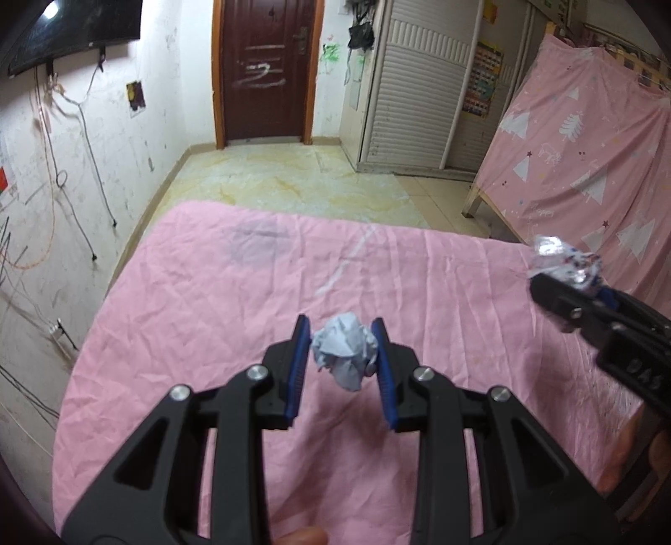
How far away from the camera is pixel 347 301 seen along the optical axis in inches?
6.88

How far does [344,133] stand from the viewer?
2.080 m

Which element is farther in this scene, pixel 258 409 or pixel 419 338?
pixel 419 338

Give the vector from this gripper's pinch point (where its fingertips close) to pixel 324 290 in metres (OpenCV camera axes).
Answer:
(-0.010, -0.017, 0.048)

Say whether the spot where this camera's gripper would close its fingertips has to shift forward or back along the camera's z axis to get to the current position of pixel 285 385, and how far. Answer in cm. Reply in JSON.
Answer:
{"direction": "back", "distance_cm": 5.5}

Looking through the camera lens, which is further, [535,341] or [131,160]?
[131,160]

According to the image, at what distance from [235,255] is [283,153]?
210.6cm

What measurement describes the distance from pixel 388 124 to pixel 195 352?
1907 millimetres

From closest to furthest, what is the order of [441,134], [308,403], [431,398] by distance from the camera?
[431,398] < [308,403] < [441,134]

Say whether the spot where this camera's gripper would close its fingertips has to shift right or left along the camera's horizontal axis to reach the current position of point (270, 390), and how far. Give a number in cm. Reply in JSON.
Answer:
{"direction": "left", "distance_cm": 2.2}

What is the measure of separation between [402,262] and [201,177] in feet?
6.452

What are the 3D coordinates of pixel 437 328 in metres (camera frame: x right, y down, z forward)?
(0.068, 0.044, 0.167)

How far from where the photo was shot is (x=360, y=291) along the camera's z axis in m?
0.181

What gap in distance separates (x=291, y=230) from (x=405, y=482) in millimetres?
201

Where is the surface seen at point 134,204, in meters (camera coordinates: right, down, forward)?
(-1.172, -0.348, 1.110)

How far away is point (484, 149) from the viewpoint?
1.955 m

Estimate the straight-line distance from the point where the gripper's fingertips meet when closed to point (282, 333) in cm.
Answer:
4.1

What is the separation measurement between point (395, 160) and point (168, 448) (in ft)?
6.918

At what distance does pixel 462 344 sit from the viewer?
0.159 m

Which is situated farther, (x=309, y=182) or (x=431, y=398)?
(x=309, y=182)

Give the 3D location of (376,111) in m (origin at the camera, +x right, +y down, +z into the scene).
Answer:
(0.256, -1.066, 1.563)

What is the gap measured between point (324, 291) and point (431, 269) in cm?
9.1

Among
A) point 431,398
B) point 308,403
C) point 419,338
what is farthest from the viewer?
point 419,338

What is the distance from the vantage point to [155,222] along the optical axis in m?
1.293

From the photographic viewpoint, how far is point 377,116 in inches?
62.85

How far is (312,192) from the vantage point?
165.1 cm

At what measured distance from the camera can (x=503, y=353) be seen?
15.6 cm
